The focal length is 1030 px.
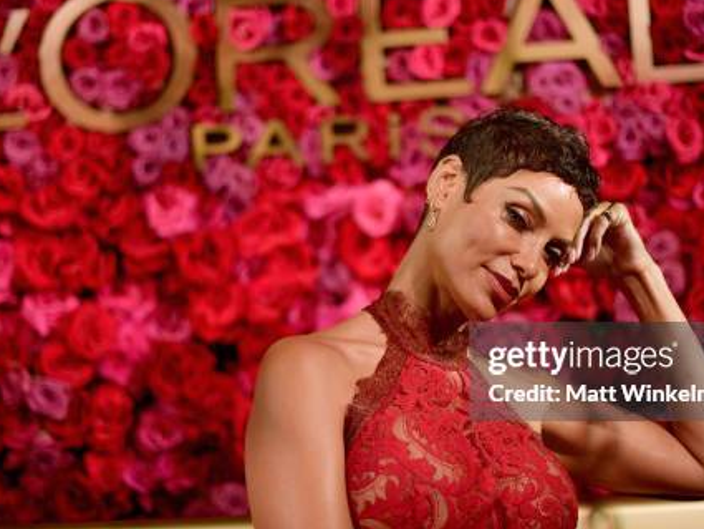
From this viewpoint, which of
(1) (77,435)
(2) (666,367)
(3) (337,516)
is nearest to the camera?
(3) (337,516)

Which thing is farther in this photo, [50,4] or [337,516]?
[50,4]

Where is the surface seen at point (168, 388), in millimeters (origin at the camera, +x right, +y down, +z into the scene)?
(-385, 260, 2178)

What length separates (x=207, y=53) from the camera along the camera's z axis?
2.32m

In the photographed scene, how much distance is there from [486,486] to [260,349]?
95 cm

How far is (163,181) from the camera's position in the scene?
7.49ft

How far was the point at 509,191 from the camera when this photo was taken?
1.33 meters

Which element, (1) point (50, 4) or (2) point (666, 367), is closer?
(2) point (666, 367)

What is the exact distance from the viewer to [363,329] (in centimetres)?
140

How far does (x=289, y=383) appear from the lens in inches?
51.5

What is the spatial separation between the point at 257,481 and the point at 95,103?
4.26 feet

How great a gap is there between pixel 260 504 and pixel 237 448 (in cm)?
95

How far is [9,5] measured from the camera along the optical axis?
7.76ft

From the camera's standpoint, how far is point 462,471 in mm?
1325

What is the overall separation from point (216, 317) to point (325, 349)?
0.88m

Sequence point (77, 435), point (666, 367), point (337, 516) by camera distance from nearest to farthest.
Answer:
point (337, 516), point (666, 367), point (77, 435)

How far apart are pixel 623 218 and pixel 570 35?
0.84 meters

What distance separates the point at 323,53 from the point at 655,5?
728 millimetres

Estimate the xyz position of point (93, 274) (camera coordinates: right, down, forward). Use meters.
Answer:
(-0.56, 0.02, 2.24)

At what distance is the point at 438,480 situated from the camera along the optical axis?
4.27ft

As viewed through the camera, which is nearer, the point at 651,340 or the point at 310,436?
the point at 310,436

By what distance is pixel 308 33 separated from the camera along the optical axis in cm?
227

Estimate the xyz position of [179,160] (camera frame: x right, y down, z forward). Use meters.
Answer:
(-0.38, -0.23, 2.28)
